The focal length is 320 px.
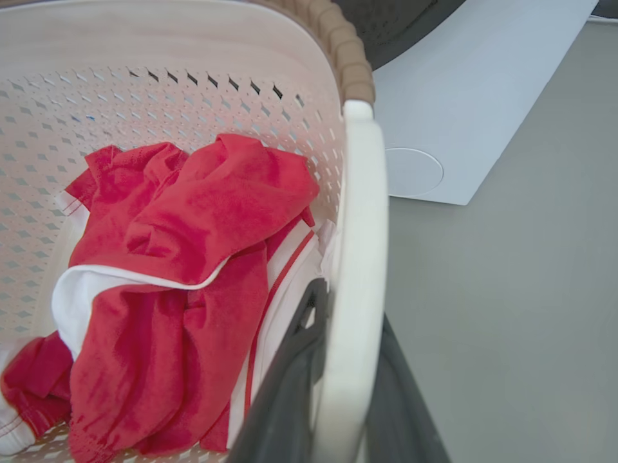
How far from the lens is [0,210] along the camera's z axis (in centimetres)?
22.7

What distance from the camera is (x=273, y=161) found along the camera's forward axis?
0.187 metres

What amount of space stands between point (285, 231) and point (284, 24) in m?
0.103

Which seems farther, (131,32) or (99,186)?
(99,186)

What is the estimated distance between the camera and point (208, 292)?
0.547ft

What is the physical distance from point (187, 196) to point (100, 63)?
85 millimetres

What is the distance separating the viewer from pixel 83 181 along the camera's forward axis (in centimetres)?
24.1

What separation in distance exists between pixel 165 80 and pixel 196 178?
5.3 centimetres

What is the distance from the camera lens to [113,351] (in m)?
0.154

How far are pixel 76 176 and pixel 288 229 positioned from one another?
0.558 feet

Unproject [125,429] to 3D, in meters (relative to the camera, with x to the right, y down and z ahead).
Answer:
(-0.088, 0.095, 0.150)

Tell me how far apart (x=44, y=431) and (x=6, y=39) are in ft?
0.670

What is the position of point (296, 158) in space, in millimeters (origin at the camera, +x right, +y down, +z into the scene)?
(-7, -41, 185)

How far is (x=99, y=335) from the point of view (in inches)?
6.11

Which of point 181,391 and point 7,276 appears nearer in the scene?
point 181,391

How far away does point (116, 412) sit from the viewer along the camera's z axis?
0.148m

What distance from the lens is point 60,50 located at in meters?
0.175

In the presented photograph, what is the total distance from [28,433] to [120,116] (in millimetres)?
185

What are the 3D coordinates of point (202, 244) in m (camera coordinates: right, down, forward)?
(-0.055, 0.007, 0.169)

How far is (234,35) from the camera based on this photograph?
0.479ft
